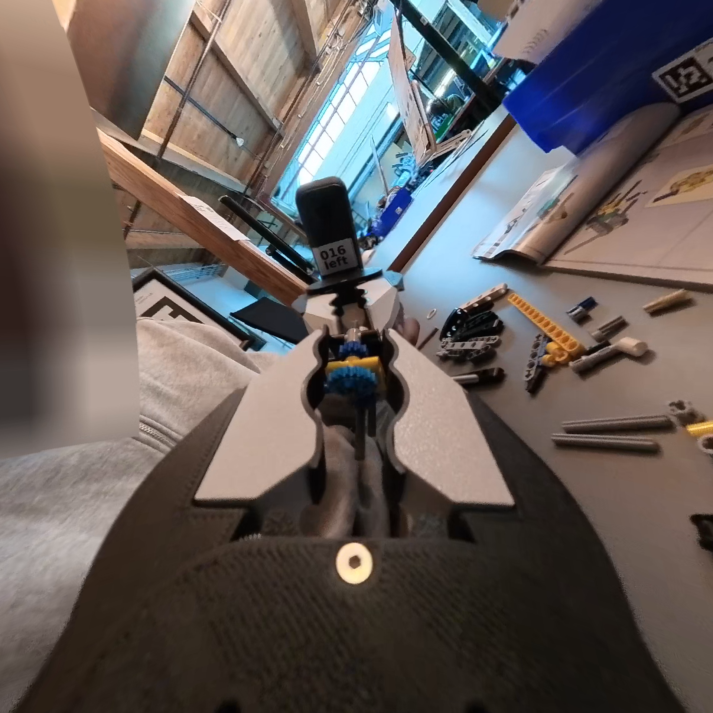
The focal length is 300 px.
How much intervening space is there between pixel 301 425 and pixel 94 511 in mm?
206

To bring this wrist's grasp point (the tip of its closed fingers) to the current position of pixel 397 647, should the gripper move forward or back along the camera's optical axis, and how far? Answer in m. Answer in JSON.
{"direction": "back", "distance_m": 0.111}

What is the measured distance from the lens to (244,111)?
4543 millimetres

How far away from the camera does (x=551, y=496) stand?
0.210 ft

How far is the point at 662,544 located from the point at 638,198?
215 mm

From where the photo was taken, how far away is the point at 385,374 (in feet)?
0.435

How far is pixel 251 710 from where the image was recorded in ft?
0.120

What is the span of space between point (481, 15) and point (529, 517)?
646.5 centimetres

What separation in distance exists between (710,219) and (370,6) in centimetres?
709.6

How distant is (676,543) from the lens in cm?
9.5

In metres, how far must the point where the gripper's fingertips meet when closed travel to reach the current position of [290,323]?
1.312

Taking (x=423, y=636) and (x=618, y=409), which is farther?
(x=618, y=409)

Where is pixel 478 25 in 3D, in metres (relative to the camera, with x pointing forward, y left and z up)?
(3.972, -1.615, 4.396)

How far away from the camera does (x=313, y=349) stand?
113 mm

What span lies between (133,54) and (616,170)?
109.32 inches

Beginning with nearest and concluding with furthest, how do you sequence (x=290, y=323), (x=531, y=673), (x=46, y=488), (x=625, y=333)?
(x=531, y=673), (x=625, y=333), (x=46, y=488), (x=290, y=323)

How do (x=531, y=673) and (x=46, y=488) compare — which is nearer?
(x=531, y=673)

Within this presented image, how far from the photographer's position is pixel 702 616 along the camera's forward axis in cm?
8.3

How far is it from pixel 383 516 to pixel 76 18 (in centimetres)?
300.5

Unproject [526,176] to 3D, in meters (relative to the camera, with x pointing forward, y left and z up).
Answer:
(0.431, -0.246, 0.260)

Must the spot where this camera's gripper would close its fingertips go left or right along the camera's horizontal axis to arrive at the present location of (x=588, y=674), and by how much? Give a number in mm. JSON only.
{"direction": "right", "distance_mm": 30}

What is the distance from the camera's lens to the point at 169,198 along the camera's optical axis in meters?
1.831

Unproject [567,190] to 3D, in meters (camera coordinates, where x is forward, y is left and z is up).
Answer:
(0.246, -0.174, 0.137)

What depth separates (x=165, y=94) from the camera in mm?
3152

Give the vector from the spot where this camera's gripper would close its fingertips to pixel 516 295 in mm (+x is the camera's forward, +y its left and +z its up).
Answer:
(94, -132, 36)

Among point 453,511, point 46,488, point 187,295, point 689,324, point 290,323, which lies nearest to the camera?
point 453,511
